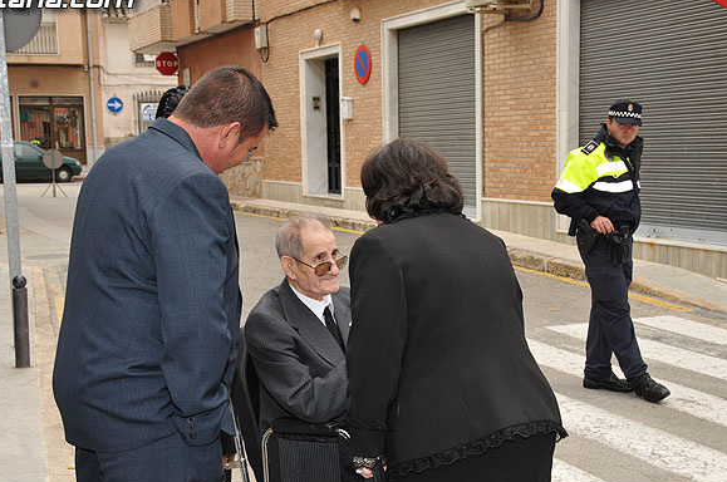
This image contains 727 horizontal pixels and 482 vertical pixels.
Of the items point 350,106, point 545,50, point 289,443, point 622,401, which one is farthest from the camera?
point 350,106

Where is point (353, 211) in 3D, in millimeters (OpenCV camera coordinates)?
(-197, -578, 18344)

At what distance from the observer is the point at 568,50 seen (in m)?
12.7

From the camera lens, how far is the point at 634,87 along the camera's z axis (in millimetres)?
11957

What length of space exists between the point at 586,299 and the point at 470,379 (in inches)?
299

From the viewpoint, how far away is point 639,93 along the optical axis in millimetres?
11887

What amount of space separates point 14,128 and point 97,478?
39891 millimetres

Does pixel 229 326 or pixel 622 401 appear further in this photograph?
pixel 622 401

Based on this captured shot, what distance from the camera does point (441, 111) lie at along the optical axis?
1618 centimetres

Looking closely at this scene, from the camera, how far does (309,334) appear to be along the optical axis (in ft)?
11.1

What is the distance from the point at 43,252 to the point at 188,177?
1208 centimetres

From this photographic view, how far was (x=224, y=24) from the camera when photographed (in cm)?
2268

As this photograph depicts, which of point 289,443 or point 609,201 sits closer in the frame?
point 289,443

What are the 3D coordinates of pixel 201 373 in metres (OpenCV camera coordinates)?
(-0.42, 0.34, 2.42)

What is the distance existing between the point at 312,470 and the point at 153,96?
133 ft

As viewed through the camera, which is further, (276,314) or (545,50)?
(545,50)

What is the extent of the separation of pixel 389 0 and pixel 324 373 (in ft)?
47.6

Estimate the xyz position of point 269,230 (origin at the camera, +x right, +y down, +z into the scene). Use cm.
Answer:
(-165, -19, 1641)

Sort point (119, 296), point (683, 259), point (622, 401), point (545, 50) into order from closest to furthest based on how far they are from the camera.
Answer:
point (119, 296)
point (622, 401)
point (683, 259)
point (545, 50)

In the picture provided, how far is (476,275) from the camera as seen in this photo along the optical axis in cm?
263

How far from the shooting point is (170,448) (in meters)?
2.53

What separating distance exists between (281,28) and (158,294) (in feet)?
63.6

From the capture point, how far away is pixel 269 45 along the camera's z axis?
71.5 ft
